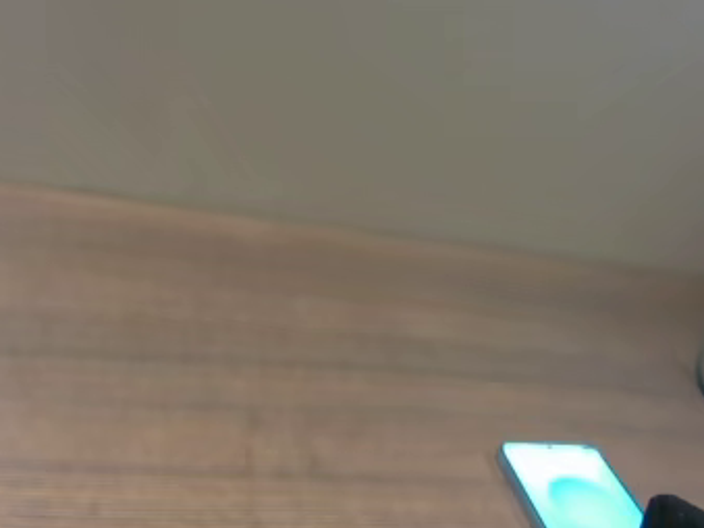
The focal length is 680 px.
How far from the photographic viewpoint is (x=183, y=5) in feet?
1.771

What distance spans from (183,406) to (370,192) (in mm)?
335

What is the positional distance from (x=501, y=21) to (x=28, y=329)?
0.461m

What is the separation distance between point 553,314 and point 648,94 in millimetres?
242

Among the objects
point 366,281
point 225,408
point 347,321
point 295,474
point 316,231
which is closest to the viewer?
point 295,474

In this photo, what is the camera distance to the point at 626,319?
2.106ft

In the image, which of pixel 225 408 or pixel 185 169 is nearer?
pixel 225 408

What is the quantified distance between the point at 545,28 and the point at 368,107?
0.171m

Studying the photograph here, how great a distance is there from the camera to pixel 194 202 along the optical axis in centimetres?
61.9

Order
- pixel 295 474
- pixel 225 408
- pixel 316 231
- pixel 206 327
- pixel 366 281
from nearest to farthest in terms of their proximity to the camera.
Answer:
pixel 295 474
pixel 225 408
pixel 206 327
pixel 366 281
pixel 316 231

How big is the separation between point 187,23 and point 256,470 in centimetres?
37.2

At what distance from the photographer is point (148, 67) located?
1.826ft

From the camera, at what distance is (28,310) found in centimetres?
41.8

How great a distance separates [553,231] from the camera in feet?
2.369

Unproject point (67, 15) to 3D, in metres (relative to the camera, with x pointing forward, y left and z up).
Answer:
(0.525, 0.224, 0.195)

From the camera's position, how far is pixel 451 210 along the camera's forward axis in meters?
0.683

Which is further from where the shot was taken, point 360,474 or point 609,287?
point 609,287

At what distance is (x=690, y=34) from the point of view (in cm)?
65.0

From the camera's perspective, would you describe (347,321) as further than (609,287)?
No

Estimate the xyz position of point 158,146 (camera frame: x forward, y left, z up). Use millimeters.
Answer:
(588, 170, 103)

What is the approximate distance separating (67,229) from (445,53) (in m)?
0.356

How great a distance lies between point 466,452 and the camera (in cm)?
40.4

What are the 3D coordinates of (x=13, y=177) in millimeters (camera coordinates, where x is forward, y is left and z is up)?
(571, 294, 75)
